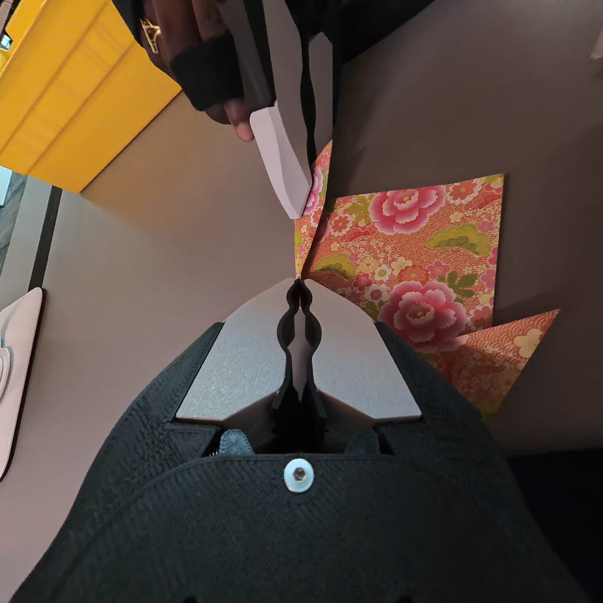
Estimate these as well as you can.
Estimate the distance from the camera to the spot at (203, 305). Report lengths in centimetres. 18.5 cm.
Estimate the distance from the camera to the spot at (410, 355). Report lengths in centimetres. 8.1 cm.
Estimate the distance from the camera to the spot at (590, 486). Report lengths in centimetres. 7.2 cm.
